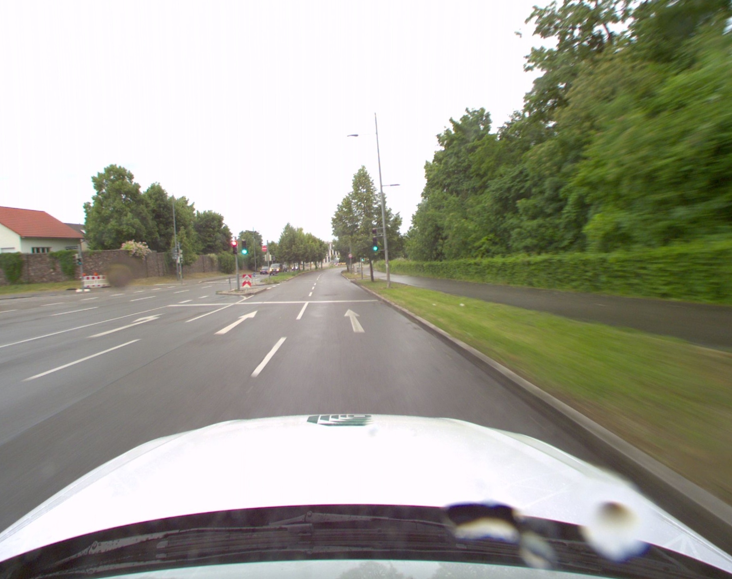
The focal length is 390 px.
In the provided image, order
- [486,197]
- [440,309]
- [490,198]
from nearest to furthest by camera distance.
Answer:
[440,309]
[490,198]
[486,197]

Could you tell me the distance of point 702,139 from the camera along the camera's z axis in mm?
9494

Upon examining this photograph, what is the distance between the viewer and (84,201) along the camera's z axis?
45872 millimetres

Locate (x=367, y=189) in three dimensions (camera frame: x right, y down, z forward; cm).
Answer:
(1, -768, 3028)

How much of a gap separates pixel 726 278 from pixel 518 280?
1010cm

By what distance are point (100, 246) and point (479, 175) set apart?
137ft

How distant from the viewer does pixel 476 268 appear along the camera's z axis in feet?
77.7

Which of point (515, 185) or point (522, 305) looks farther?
point (515, 185)

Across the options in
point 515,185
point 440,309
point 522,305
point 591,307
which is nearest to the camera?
point 591,307

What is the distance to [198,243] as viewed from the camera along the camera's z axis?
2710 inches

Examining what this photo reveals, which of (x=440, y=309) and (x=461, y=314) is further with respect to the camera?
(x=440, y=309)

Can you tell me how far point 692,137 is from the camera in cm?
960

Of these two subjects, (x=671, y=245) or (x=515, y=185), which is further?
(x=515, y=185)

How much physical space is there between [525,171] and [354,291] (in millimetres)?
11187

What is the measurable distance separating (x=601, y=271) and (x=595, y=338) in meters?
8.36

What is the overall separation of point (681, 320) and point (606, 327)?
1.46 m

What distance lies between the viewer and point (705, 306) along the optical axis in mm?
8032

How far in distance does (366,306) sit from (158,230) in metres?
48.1

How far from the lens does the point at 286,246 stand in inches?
2328

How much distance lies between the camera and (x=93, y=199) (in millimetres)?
42600

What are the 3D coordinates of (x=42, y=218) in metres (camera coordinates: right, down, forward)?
(-41.32, -8.92, 46.18)

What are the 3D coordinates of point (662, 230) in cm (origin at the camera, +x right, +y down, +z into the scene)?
(839, -171, 1191)

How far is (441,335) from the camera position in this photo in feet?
26.8
